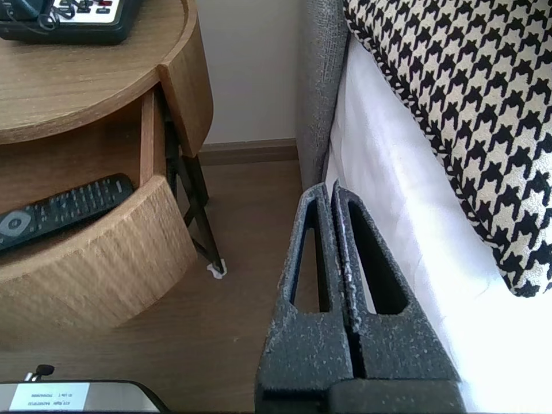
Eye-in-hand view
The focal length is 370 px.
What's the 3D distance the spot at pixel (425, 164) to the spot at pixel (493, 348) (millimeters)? Approximately 124mm.
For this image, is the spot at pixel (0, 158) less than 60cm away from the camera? Yes.
